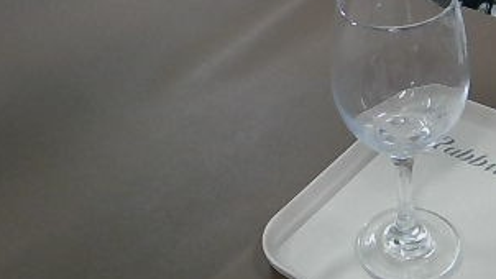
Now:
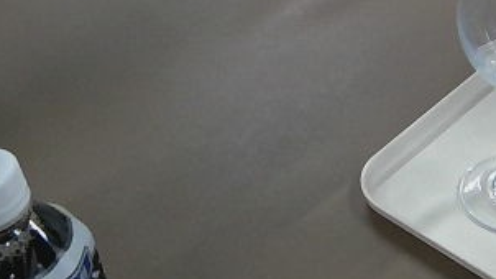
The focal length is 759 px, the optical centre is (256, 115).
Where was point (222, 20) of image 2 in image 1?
[133, 85]
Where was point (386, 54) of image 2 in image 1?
[290, 113]
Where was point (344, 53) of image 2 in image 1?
[250, 113]
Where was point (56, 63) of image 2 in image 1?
out of view
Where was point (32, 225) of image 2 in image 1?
out of view
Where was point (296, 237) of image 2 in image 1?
out of view
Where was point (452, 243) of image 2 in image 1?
out of view
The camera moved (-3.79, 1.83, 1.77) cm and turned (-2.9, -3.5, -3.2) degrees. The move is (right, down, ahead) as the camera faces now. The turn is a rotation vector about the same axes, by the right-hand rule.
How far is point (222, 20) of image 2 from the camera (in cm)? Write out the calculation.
In image 1: (133, 85)
Lens distortion: small
Without the rotation = (133, 85) rotated by (2.9, 3.5, 3.2) degrees = (183, 41)
Disparity in x = 183 − 222 = -39 px
Pixels from centre = 183 − 256 = -73 px
Depth = (focal length × move right − pixels from centre × move ahead) / disparity = (759 × (-3.79) − (-73) × 1.77) / (-39) = (-2876.61 − (-129.21)) / (-39) = -2747.4 / (-39) = 70.4 cm
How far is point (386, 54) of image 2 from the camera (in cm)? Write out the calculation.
In image 1: (290, 113)
Lens distortion: small
Without the rotation = (290, 113) rotated by (2.9, 3.5, 3.2) degrees = (338, 78)
Disparity in x = 338 − 386 = -48 px
Pixels from centre = 338 − 256 = 82 px
Depth = (focal length × move right − pixels from centre × move ahead) / disparity = (759 × (-3.79) − 82 × 1.77) / (-48) = (-2876.61 − 145.14) / (-48) = -3021.75 / (-48) = 63.0 cm
